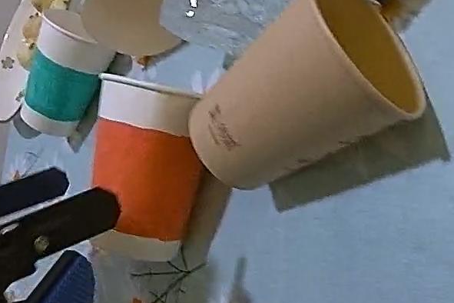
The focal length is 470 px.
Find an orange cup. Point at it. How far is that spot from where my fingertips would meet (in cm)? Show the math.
Where the fingertips would meet: pixel (280, 259), depth ≈ 12.9 cm
Orange cup: pixel (148, 164), depth ≈ 22.7 cm
Forward = object depth - fingertip depth = 22.7 - 12.9 = 9.8 cm
Right of the fingertips ≈ -6.4 cm
Down from the fingertips ≈ -1.9 cm
Distance = √(forward² + right² + down²) = √(9.8² + (-6.4)² + (-1.9)²) = 11.9 cm
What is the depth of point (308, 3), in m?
0.164
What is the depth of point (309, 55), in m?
0.163
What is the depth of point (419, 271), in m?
0.179
